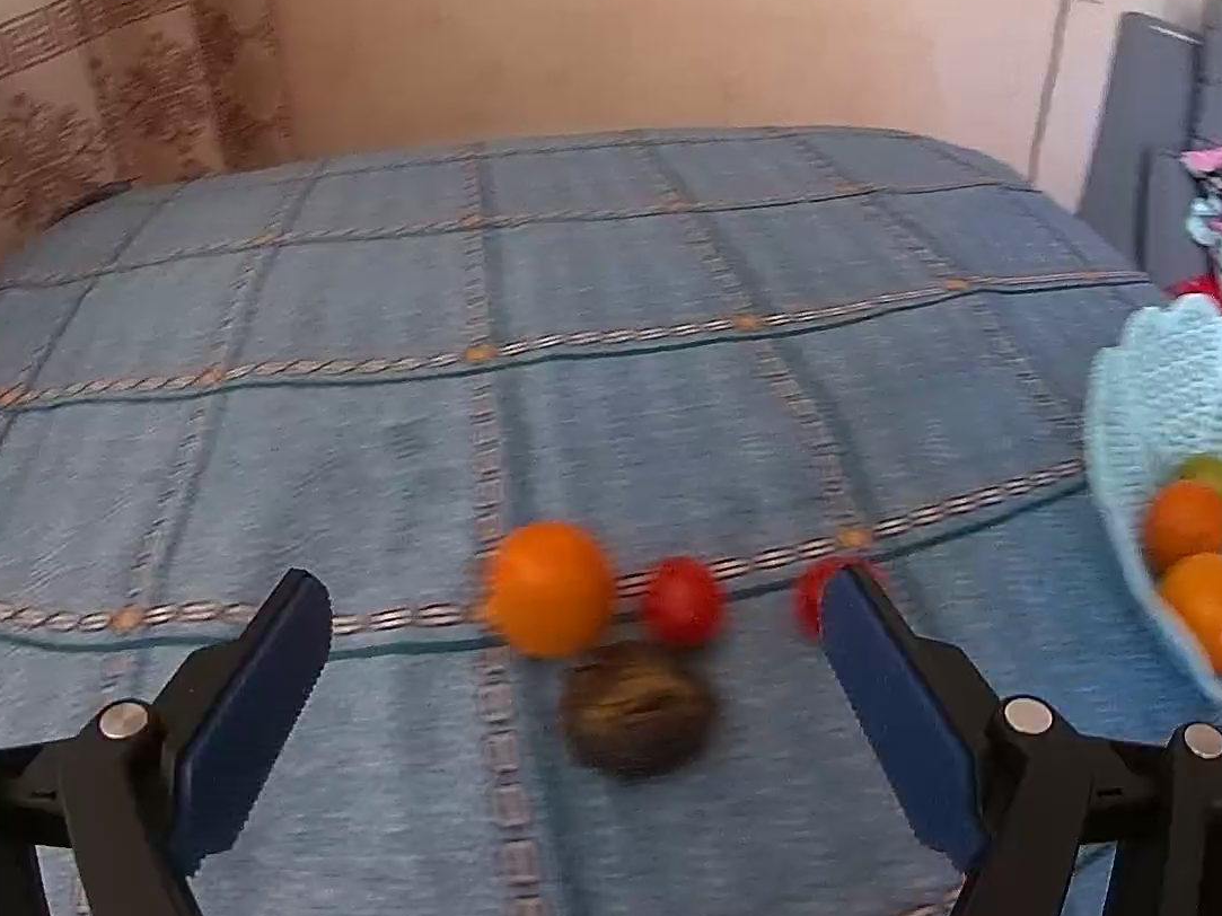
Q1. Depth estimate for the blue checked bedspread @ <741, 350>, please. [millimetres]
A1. approx. 292 millimetres

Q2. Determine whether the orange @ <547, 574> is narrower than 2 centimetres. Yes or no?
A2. no

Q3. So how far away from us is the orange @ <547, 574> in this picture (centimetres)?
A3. approx. 17.1 centimetres

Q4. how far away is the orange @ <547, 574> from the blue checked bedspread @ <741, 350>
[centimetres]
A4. approx. 15.7 centimetres

